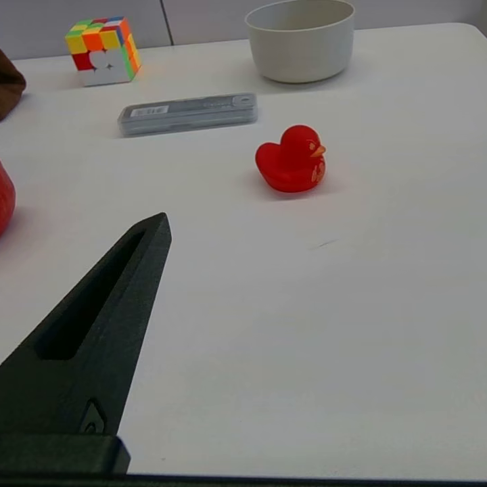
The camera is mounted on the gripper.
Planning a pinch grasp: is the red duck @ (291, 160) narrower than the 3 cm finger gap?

no

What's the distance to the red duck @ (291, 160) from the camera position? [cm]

30.2

